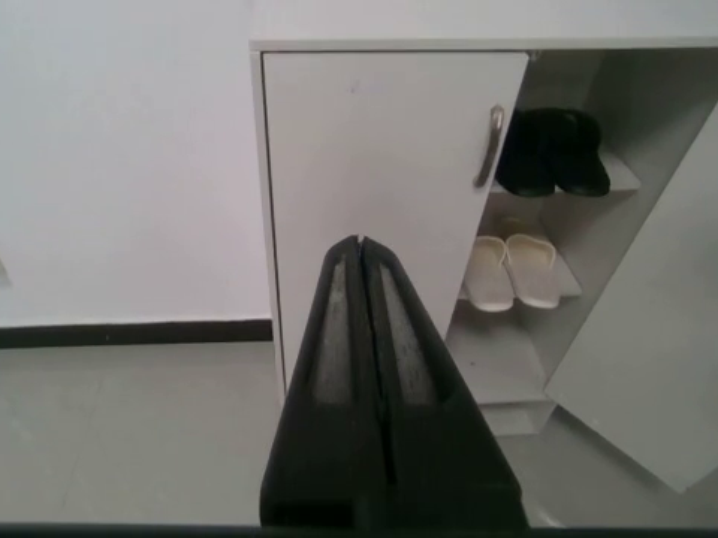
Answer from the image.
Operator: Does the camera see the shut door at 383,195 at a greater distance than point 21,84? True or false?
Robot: false
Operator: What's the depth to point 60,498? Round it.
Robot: 80 cm
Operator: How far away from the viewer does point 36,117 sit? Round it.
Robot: 67 cm
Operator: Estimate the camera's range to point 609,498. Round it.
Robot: 90 cm
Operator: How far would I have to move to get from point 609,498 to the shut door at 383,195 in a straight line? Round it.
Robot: 75 cm
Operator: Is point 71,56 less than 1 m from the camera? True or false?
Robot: true
